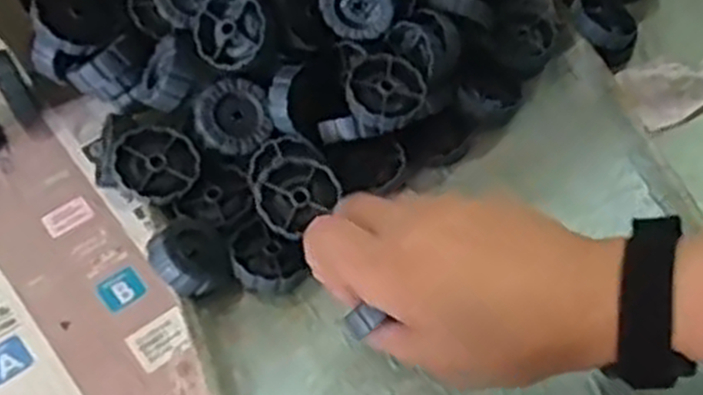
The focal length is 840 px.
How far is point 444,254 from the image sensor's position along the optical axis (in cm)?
34.2

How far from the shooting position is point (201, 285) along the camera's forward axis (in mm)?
434

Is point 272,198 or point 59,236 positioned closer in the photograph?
point 272,198

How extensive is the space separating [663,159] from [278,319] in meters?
0.22

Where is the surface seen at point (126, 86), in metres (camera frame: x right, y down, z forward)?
(-0.113, -0.058, 0.493)

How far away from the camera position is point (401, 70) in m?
0.45

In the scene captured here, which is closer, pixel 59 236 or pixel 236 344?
pixel 236 344

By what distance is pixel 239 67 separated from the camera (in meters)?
0.45

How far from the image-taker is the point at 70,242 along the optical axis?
48.8 cm

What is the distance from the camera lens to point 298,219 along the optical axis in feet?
1.42

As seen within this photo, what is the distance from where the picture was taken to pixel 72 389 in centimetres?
44.5

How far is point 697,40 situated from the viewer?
49.6cm

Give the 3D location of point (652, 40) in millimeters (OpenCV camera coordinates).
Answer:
(185, -98, 502)

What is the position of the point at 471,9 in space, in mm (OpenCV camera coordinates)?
(67, -104, 468)

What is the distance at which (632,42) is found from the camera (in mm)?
490

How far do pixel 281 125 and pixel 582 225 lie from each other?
16.9 cm

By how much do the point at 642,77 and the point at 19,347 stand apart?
0.35 meters

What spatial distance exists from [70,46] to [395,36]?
0.16 meters

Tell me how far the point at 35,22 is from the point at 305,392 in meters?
0.23

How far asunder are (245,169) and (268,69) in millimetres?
54
